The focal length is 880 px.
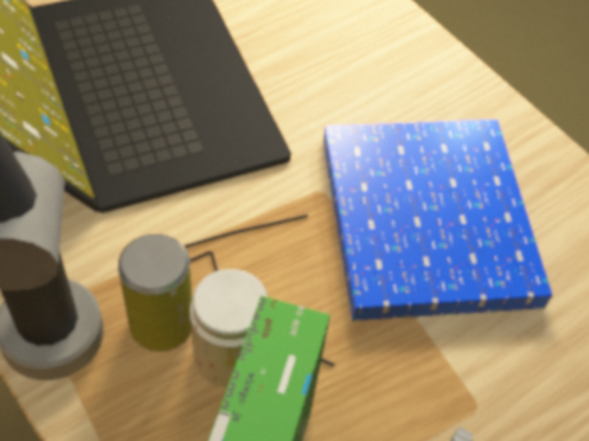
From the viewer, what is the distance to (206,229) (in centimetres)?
97.3

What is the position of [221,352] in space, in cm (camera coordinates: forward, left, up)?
(79.7, 6.7, -12.1)

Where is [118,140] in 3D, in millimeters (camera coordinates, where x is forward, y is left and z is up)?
(1022, 205, 93)

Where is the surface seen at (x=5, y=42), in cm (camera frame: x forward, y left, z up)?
(98.4, 32.3, 19.8)

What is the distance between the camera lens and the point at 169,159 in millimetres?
1011

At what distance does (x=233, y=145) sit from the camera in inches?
40.56

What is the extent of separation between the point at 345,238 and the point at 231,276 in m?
0.18

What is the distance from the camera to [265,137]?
104.1cm

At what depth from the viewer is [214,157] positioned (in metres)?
1.02

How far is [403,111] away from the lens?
1095 mm

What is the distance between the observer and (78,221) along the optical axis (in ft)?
3.18

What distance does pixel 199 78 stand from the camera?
109.0cm

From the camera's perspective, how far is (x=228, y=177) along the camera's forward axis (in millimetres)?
1010
